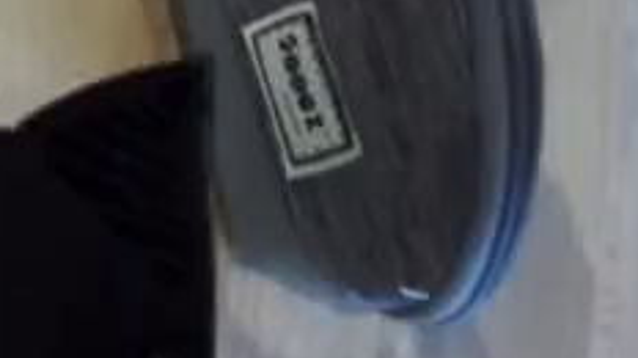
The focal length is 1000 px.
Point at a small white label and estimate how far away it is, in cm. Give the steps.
Location: (306, 111)
Edge pixels: (275, 13), (326, 170)
Span in the image = sqrt((326 - 275)^2 + (170 - 13)^2) = 165 px
Physical span ≈ 3.7 cm
Depth = focal length * physical span / span in the image = 1000 * 3.7 / 165 = 22.4 cm
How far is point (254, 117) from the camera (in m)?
0.23
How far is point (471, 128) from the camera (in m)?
0.20
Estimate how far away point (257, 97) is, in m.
0.23
